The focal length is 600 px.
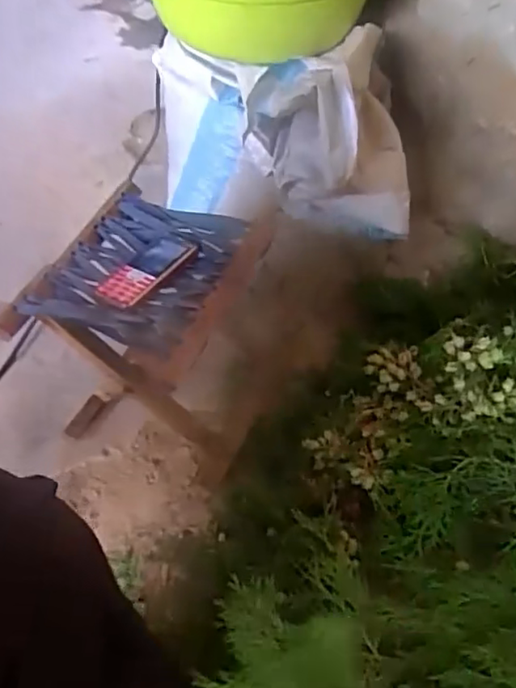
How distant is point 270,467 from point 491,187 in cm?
56.5

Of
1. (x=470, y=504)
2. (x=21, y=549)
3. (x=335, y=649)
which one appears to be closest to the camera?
(x=21, y=549)

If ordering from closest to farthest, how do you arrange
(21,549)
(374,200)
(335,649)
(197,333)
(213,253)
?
(21,549) < (335,649) < (197,333) < (213,253) < (374,200)

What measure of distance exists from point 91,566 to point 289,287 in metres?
0.641

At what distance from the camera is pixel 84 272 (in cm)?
68.7

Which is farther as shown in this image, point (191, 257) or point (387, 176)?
point (387, 176)

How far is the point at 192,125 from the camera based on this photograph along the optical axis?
0.985 m

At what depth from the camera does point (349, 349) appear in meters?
0.817

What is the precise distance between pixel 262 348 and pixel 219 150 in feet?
1.128

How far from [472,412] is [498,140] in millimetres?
509

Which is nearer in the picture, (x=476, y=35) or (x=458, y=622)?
(x=458, y=622)

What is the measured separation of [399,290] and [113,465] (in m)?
0.477

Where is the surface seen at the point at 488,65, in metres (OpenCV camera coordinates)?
(0.382, -0.461, 0.942)

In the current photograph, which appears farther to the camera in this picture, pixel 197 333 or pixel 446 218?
pixel 446 218

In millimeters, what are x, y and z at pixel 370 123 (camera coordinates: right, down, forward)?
(154, -304, 796)

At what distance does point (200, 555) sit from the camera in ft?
2.370

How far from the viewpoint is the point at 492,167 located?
0.900 m

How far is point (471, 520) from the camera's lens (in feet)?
1.783

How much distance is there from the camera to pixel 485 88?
96.9cm

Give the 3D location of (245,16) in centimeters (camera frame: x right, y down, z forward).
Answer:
(-1.8, -46.2, 80.8)

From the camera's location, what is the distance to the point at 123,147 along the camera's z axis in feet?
4.161

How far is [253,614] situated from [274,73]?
2.122 feet

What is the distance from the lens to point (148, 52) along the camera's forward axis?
1.566 meters
